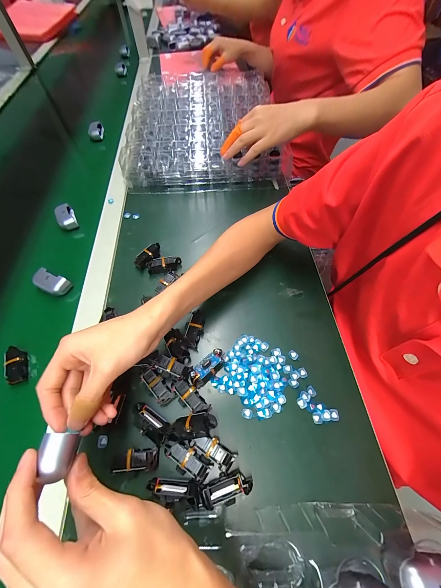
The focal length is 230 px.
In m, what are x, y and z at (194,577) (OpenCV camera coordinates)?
(-0.018, 0.193, 0.160)

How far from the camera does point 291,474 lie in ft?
0.849

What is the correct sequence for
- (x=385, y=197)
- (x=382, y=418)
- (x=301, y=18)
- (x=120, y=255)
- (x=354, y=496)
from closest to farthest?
(x=385, y=197), (x=354, y=496), (x=382, y=418), (x=120, y=255), (x=301, y=18)

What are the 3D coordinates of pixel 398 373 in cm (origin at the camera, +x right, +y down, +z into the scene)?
(19.3, 8.7, 25.5)

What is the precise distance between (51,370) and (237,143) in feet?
1.449

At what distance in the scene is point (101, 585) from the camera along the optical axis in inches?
5.34

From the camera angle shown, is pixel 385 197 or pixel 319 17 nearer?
pixel 385 197

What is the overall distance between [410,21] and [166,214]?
0.544 m

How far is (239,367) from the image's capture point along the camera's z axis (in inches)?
12.26

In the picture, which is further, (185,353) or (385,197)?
(185,353)

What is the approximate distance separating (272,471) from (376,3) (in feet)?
2.513

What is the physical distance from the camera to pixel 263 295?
0.376 m

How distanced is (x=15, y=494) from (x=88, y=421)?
0.254 ft

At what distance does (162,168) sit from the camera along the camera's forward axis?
474mm

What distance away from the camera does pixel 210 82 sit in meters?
0.682

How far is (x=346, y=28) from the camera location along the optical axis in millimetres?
463

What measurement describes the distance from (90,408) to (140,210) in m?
0.385

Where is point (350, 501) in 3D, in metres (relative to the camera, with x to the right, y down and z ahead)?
(0.137, 0.217, 0.246)

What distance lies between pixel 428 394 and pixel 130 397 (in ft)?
1.066

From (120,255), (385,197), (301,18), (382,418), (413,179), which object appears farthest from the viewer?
(301,18)

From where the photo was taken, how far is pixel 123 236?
443 mm

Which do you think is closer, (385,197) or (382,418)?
(385,197)

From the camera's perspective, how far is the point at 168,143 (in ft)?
1.727
